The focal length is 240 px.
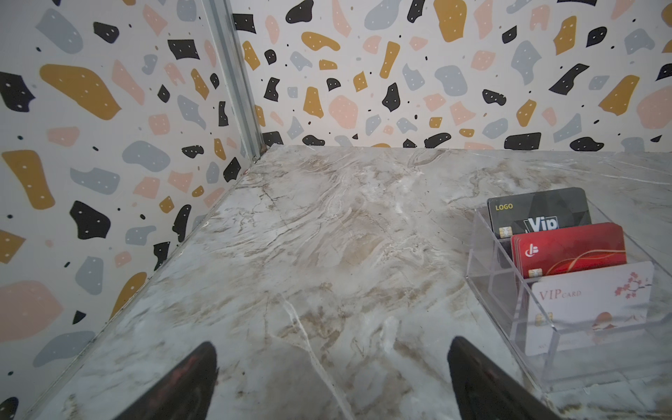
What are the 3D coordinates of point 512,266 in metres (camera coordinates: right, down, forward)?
(0.132, 0.031, 0.174)

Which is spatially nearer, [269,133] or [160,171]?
[160,171]

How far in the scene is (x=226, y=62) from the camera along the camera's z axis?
421mm

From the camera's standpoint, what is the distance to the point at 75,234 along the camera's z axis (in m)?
0.245

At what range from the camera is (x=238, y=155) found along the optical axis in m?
0.493

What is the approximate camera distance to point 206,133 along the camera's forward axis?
0.404 metres

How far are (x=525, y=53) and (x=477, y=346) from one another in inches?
16.40

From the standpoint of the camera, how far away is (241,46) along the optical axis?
16.85 inches

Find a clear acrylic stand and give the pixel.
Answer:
[487,261]

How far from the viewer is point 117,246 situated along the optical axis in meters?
0.283

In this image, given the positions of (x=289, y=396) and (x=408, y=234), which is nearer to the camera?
(x=289, y=396)

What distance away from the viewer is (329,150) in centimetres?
46.8

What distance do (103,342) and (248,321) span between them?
12.9cm

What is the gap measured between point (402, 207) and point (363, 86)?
241 mm

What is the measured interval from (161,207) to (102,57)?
16.7 centimetres

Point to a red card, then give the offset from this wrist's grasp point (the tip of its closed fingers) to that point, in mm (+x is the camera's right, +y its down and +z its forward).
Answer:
(571, 250), offset (186, -30, 89)

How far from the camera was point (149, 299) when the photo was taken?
0.240 m

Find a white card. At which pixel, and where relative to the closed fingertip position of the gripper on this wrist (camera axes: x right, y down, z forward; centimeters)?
[589,305], offset (18.2, 0.4, 7.3)

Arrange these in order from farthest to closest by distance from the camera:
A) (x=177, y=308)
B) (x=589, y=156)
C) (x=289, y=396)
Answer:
1. (x=589, y=156)
2. (x=177, y=308)
3. (x=289, y=396)

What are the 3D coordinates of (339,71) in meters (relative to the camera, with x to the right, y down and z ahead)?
(0.013, -0.248, 0.423)
